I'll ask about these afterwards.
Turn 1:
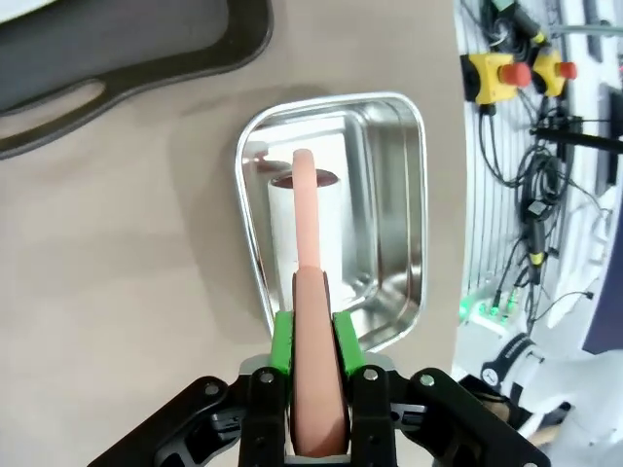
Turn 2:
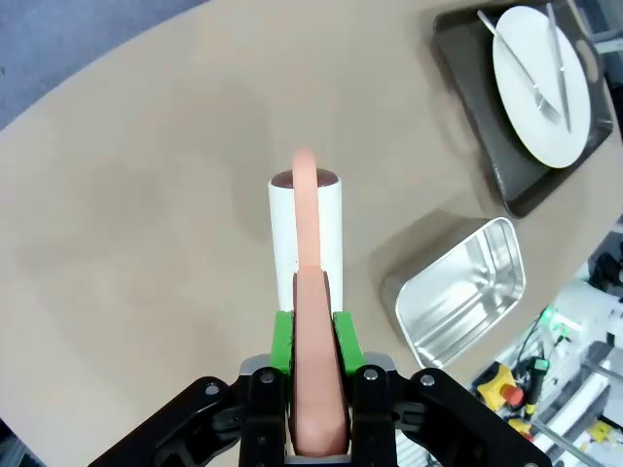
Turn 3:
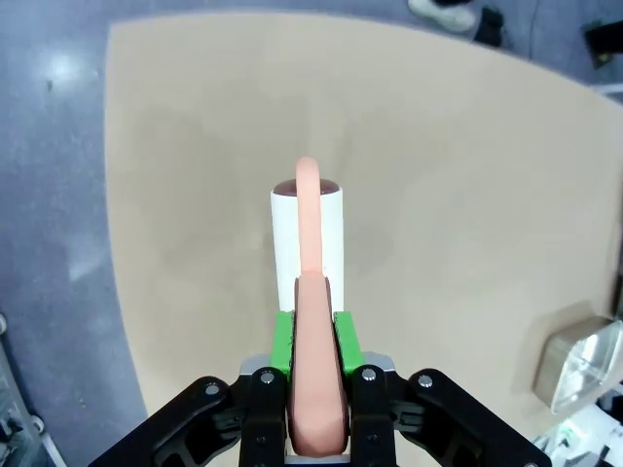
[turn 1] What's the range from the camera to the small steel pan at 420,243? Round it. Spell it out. Twenty-five centimetres
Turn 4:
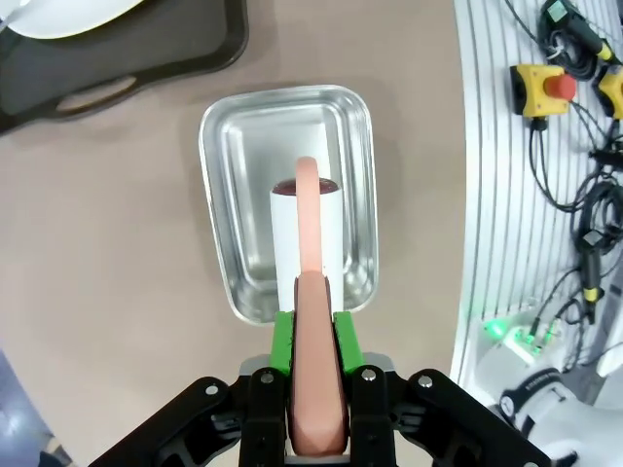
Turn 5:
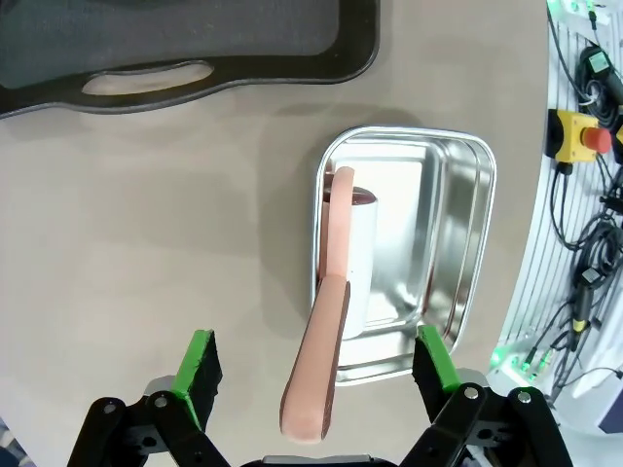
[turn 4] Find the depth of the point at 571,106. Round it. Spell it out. Forty-eight centimetres
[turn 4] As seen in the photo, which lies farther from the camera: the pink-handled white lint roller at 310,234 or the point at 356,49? The point at 356,49
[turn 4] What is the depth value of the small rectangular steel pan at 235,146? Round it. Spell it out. Twenty-nine centimetres
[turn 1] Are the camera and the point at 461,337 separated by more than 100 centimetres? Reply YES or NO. NO
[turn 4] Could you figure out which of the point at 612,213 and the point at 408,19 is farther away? The point at 612,213
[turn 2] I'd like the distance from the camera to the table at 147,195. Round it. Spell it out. Thirty-two centimetres
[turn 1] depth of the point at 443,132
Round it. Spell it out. Thirty centimetres
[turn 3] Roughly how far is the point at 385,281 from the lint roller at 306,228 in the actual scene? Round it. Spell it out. Nineteen centimetres
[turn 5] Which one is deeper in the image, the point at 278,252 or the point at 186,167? The point at 278,252
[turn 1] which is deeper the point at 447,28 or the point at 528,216 The point at 528,216
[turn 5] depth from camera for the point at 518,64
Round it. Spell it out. Twenty-five centimetres
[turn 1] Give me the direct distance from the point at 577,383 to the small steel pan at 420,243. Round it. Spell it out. Forty-seven centimetres
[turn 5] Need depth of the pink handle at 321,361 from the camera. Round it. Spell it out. Fourteen centimetres
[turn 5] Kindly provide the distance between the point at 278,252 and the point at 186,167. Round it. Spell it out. Nine centimetres
